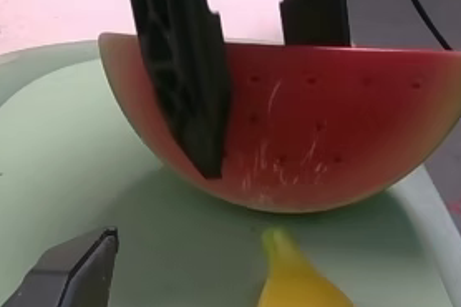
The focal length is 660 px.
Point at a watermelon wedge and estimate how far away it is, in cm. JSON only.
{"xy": [330, 123], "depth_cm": 22.6}
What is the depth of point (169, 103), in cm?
22.1
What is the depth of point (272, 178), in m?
0.238
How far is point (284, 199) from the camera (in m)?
0.244
